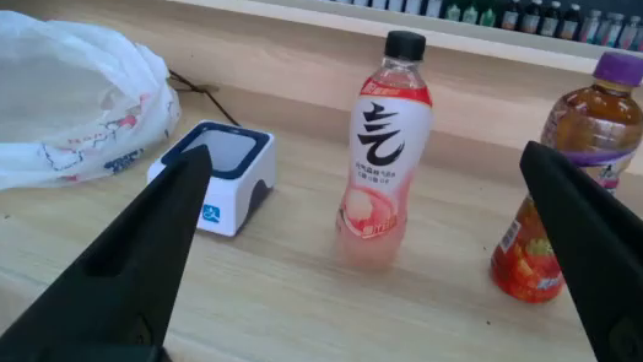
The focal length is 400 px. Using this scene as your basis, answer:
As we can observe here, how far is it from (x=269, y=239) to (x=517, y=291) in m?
0.245

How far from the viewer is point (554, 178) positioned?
10.6 centimetres

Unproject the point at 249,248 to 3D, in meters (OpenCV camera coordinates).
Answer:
(-0.071, 0.067, 0.405)

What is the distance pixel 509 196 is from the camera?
512 mm

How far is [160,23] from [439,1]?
5.077 ft

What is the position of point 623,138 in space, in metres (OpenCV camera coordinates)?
(0.192, -0.027, 0.244)

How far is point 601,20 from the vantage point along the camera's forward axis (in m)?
1.579

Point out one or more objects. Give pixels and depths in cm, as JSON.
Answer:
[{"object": "black cap", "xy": [405, 47], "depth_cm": 26.8}, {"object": "open white shopping bag", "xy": [47, 100], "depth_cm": 62.1}, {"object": "purple cap", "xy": [621, 69], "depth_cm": 24.2}, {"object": "white scanner box", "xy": [223, 177], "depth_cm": 38.7}]

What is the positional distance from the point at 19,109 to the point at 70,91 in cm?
7.3

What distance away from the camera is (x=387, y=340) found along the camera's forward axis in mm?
331

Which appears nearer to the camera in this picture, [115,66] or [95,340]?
[95,340]

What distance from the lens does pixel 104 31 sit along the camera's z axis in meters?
0.604

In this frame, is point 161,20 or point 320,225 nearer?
point 320,225

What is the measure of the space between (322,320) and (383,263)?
81 millimetres

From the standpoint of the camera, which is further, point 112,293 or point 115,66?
point 115,66

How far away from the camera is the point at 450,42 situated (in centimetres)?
51.5

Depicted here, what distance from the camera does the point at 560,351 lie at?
0.333 m

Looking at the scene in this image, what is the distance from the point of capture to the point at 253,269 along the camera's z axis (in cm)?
38.3
